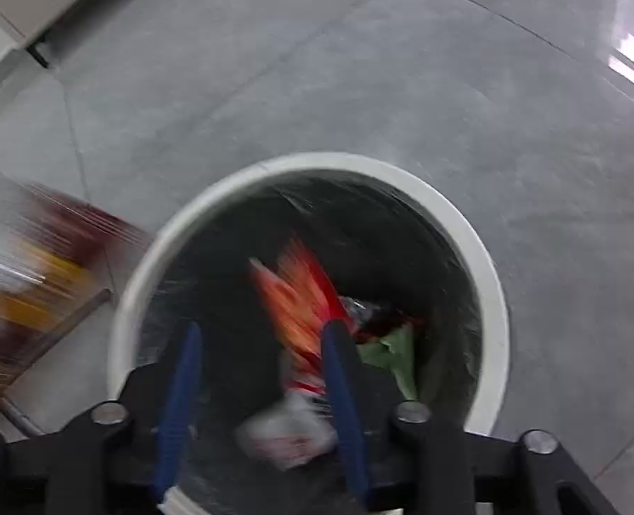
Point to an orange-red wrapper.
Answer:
[296, 301]

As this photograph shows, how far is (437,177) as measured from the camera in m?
0.56

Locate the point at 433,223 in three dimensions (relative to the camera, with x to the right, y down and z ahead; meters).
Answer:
(0.070, -0.020, 0.256)

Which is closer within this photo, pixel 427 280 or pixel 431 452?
pixel 431 452

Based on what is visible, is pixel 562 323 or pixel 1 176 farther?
pixel 1 176

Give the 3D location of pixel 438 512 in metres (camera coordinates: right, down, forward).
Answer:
(0.021, 0.042, 0.061)

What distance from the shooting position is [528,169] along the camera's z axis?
20.33 inches

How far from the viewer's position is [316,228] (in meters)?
0.33

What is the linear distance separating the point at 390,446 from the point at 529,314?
0.44 metres

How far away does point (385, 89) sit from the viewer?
2.108 feet

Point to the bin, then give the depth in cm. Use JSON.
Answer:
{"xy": [492, 287], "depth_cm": 22.0}

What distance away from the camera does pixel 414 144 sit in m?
0.59

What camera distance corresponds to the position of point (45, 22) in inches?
42.61

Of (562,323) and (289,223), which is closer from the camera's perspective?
(289,223)

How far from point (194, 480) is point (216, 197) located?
19.6cm

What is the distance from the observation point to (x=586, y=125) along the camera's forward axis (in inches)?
19.95

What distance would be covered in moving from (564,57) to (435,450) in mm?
700

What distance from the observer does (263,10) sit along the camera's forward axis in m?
0.85

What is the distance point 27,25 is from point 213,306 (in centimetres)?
137.3
